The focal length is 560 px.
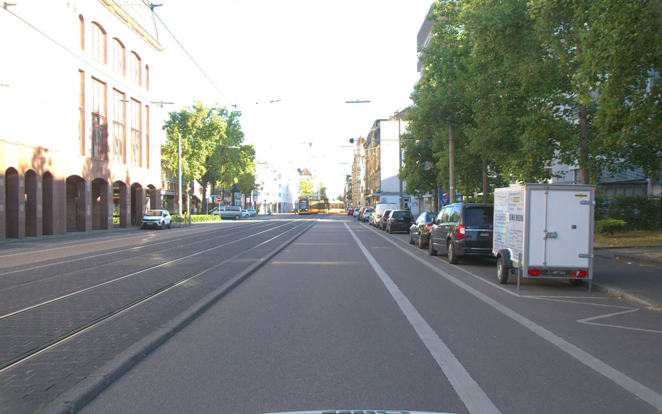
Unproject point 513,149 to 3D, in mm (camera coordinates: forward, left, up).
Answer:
(27813, -8836, 2570)

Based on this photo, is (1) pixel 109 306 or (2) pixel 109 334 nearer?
(2) pixel 109 334

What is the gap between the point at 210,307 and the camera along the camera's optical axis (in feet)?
27.9

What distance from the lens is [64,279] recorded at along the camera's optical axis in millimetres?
11879

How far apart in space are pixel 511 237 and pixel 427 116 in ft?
74.1

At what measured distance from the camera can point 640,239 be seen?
70.3 feet

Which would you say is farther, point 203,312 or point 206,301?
point 206,301

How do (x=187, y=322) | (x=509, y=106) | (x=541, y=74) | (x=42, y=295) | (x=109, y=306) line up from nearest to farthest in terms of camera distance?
(x=187, y=322)
(x=109, y=306)
(x=42, y=295)
(x=541, y=74)
(x=509, y=106)

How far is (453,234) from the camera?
626 inches

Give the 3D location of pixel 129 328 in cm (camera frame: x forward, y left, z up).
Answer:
(684, 254, -146)

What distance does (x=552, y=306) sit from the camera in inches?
362

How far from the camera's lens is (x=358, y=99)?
37.0 m

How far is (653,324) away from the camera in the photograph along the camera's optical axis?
307 inches

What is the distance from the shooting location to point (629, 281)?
1159 centimetres

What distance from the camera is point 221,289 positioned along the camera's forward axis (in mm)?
9957

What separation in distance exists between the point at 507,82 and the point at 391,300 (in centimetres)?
1856

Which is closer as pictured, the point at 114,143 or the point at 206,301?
the point at 206,301

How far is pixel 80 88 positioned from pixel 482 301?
116 ft

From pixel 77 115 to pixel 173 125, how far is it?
39.8 m

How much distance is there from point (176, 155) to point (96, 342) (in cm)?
6996

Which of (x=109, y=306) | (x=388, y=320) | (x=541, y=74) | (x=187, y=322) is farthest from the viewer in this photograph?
(x=541, y=74)

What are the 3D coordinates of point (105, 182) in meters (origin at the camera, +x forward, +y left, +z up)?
(40.80, 16.94, 1.50)

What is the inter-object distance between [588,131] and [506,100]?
4.63 meters
